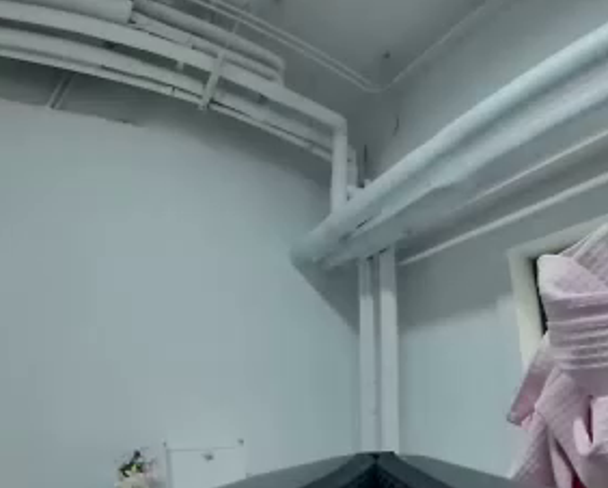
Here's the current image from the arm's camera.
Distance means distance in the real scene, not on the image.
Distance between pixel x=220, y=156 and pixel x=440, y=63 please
~1465 millimeters.
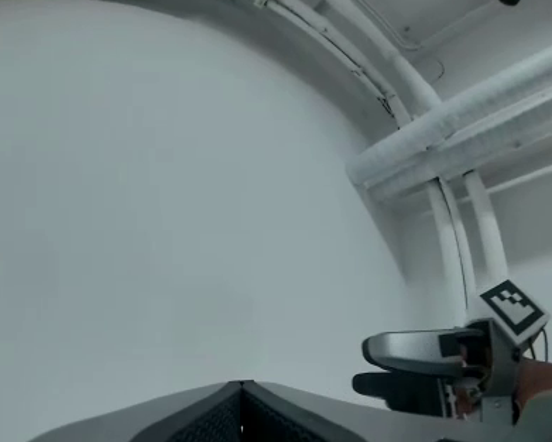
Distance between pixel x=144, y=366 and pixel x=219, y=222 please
~387 millimeters.
